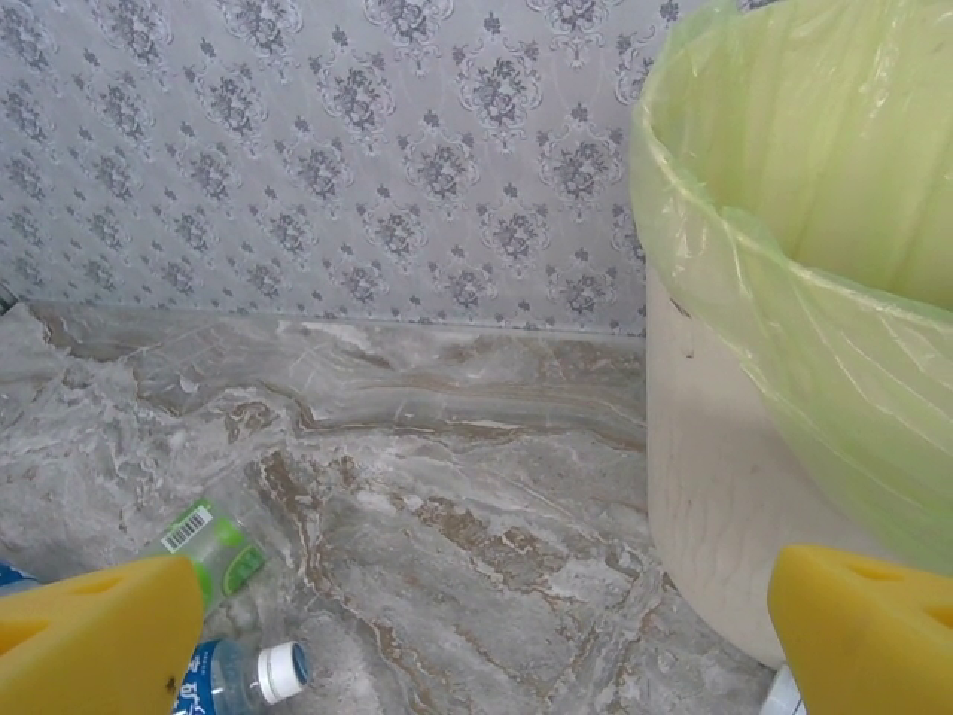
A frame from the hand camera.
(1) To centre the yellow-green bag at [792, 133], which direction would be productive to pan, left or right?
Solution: right
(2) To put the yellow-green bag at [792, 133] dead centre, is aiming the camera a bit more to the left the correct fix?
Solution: no
